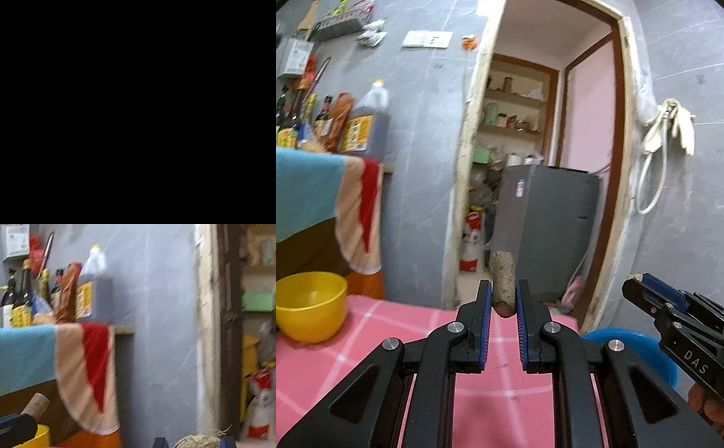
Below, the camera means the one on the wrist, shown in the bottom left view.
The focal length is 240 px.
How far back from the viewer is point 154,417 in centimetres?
74.2

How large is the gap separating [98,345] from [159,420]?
321 mm

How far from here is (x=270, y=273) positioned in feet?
5.579

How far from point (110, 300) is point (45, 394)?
0.304 meters

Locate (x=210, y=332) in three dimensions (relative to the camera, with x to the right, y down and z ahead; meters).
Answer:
(0.203, -0.014, 0.668)

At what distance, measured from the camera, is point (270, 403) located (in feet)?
4.369

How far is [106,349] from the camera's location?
624mm

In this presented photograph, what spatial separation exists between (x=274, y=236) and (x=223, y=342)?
5.050 ft

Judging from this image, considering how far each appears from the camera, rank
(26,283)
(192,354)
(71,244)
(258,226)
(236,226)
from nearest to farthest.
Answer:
(192,354) → (26,283) → (71,244) → (236,226) → (258,226)

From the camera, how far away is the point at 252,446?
1265 millimetres

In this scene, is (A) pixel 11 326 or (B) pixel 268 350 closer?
(A) pixel 11 326

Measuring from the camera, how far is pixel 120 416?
2.631 ft

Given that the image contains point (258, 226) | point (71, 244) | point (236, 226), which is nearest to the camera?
point (71, 244)

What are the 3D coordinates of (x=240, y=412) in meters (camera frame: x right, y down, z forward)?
(0.648, 0.479, 1.395)

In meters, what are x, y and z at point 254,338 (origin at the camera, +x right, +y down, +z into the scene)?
(0.749, -0.006, 1.460)

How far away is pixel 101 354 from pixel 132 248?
14.87 inches

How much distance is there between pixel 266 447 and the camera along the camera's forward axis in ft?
3.945

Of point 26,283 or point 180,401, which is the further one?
point 26,283

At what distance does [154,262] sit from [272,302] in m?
1.201

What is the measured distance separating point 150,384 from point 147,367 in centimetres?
5.3

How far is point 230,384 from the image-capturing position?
1390 millimetres

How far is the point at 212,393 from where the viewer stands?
671 mm
